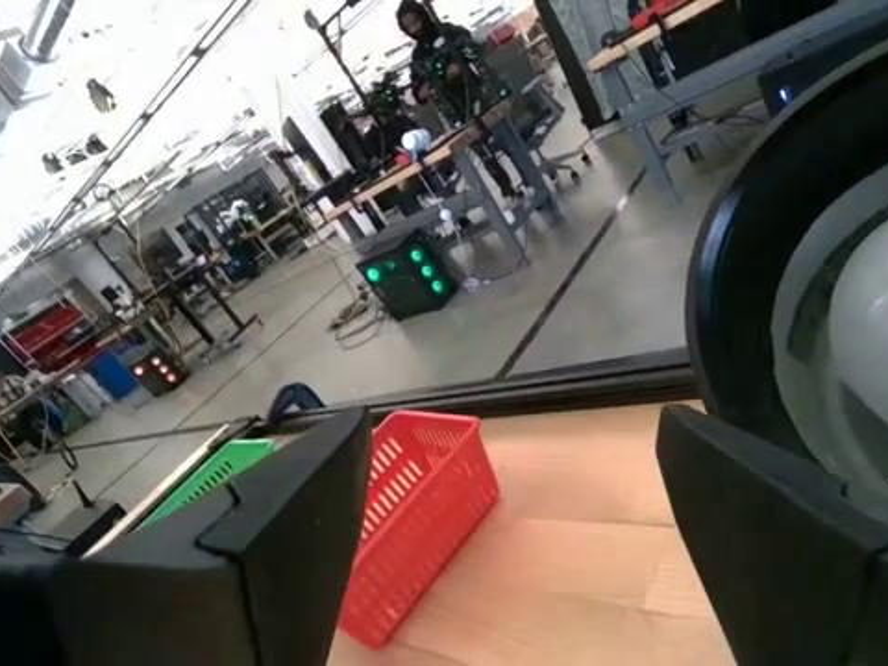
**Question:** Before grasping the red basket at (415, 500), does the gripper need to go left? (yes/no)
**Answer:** yes

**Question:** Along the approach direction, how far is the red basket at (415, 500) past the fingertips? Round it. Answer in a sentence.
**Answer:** The remaining forward travel before the fingers are even with the red basket at (415, 500) is 20 cm.

